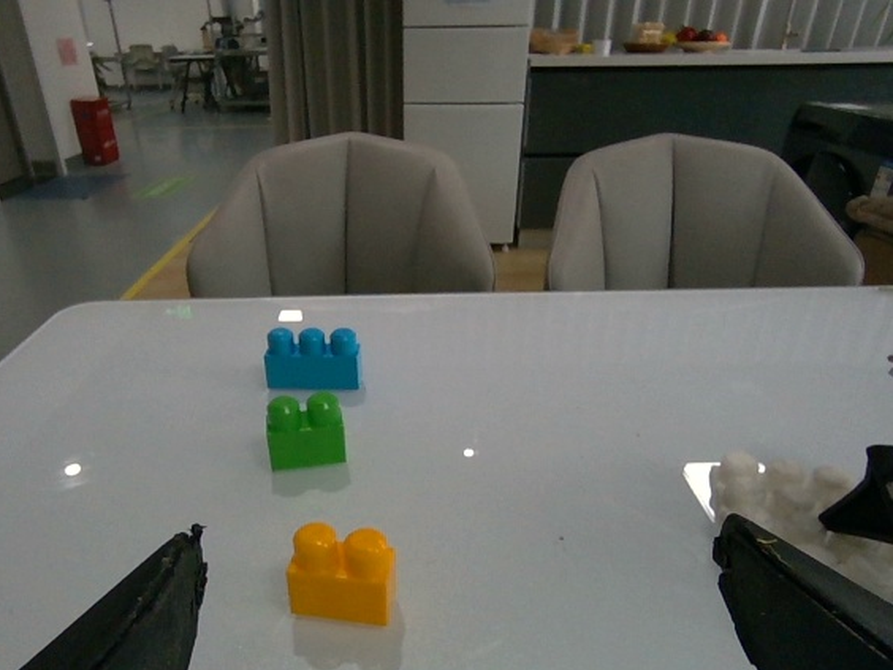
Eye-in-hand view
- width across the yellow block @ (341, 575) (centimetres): 6.6
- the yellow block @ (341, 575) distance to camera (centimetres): 38.2
